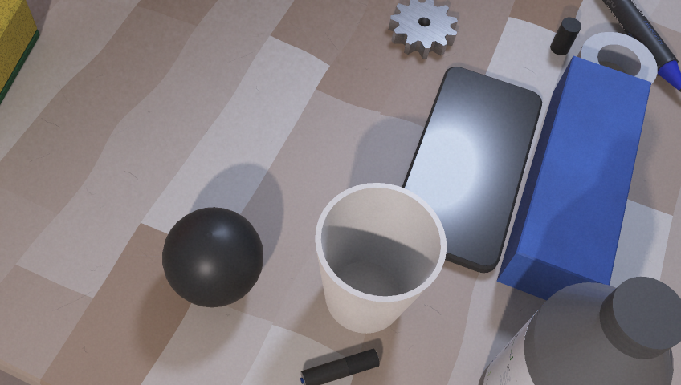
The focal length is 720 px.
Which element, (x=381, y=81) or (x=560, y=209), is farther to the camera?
(x=381, y=81)

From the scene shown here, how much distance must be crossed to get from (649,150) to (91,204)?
38.0cm

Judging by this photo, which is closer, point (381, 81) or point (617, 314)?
point (617, 314)

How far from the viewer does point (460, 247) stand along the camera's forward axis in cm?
44.7

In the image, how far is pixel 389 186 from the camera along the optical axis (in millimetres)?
384

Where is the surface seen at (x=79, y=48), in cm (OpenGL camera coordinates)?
(-18.5, 10.3, -51.0)

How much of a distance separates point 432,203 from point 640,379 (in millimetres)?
192

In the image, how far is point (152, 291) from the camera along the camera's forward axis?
0.425 metres

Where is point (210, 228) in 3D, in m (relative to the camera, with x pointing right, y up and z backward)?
(-0.070, -0.020, -0.385)

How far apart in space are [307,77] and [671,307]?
306 mm

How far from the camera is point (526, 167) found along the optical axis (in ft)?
1.612

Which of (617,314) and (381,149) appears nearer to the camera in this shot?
(617,314)

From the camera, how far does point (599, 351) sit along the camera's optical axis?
294 millimetres

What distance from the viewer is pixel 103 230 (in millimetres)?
442

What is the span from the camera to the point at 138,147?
0.473m

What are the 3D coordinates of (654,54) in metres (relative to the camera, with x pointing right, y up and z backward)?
(0.234, 0.103, -0.534)

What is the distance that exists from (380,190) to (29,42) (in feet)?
0.935

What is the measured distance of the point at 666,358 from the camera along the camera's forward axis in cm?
30.2

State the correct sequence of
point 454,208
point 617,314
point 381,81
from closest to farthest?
point 617,314, point 454,208, point 381,81

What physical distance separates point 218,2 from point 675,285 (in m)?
0.377

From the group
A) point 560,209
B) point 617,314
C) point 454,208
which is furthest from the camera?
point 454,208

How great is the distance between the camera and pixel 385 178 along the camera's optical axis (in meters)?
0.477

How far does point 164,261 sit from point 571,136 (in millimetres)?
260
